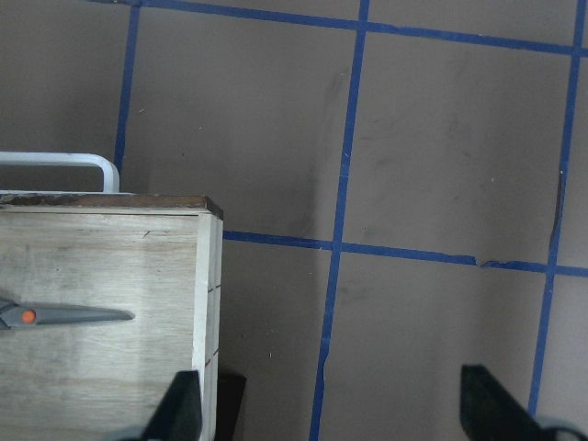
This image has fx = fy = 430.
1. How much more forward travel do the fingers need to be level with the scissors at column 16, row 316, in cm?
17.4 cm forward.
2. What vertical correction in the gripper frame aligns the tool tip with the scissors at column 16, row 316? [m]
Shift 0.036 m down.
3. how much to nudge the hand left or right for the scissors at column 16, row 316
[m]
Estimate: 0.236 m left.
